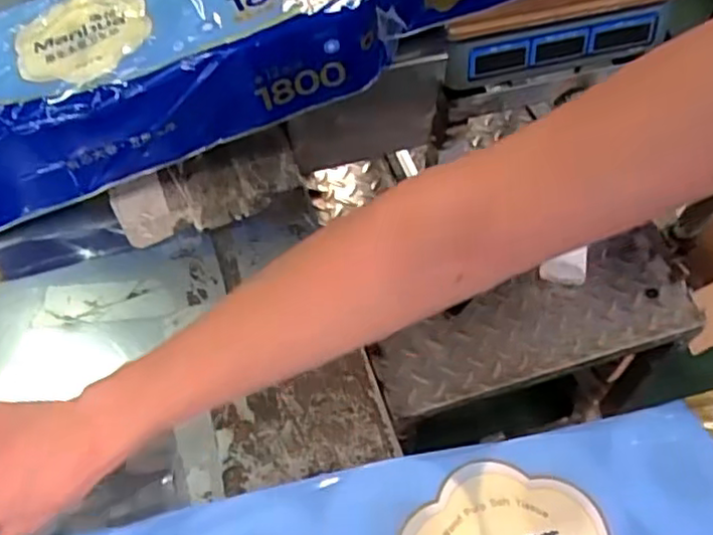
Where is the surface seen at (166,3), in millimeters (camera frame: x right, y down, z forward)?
(-201, -277, 687)

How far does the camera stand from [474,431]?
1.239 metres

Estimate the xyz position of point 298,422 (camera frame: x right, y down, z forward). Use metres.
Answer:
(-0.054, 0.139, 0.599)

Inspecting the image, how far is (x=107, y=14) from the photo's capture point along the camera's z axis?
67.8cm

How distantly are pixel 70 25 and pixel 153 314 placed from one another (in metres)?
0.314

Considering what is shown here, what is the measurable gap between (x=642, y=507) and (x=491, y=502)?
0.359 ft

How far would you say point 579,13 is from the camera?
2.628ft

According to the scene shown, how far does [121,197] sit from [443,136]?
0.413 m

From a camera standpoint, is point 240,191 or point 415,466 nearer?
point 415,466

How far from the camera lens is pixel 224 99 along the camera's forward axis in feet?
2.211

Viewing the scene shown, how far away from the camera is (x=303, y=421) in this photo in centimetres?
60.0

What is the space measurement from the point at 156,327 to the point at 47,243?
0.179 meters

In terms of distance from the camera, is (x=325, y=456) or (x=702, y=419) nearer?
(x=702, y=419)

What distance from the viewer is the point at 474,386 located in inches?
36.46

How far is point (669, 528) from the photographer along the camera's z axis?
0.475 meters

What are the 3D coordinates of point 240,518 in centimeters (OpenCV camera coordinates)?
(-7.7, 16.4, 43.9)

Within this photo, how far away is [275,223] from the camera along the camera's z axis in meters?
0.717

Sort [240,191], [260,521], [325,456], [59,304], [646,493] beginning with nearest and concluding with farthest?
[260,521] → [646,493] → [325,456] → [59,304] → [240,191]

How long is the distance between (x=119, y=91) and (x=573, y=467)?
510 millimetres

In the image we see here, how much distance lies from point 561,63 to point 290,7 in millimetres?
375

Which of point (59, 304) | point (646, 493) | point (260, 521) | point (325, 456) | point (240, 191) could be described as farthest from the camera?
point (240, 191)

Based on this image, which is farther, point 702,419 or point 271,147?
point 271,147

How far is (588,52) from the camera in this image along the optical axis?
845mm
